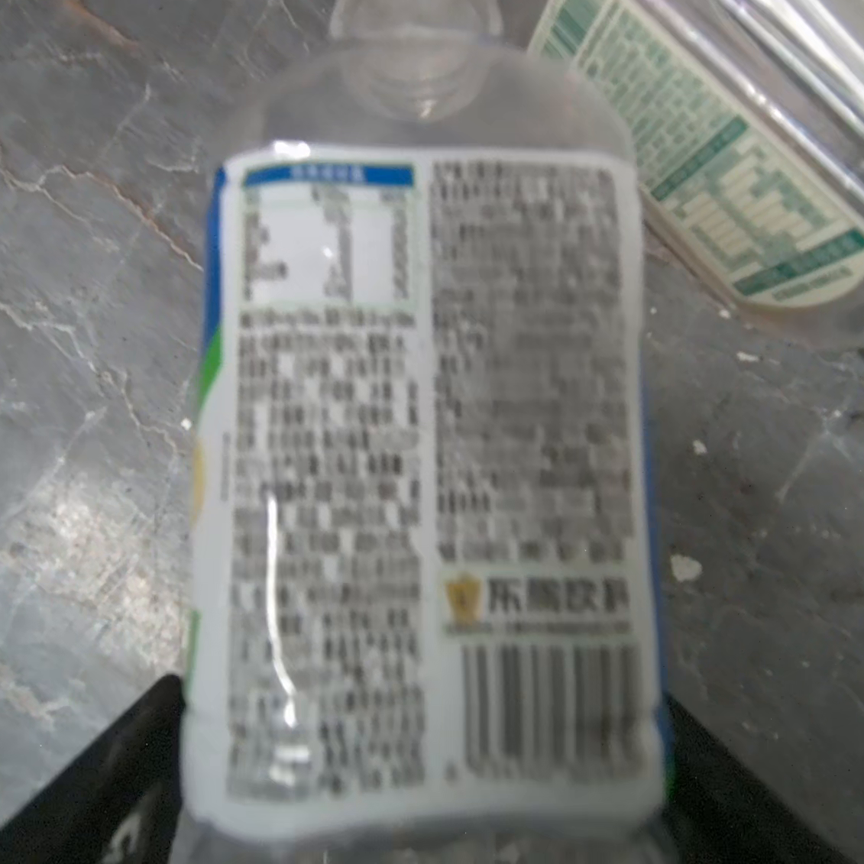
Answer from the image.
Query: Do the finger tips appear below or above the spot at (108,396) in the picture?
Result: below
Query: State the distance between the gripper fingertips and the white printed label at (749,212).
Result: 10.9 cm
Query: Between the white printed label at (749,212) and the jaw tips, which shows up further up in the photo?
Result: the white printed label at (749,212)
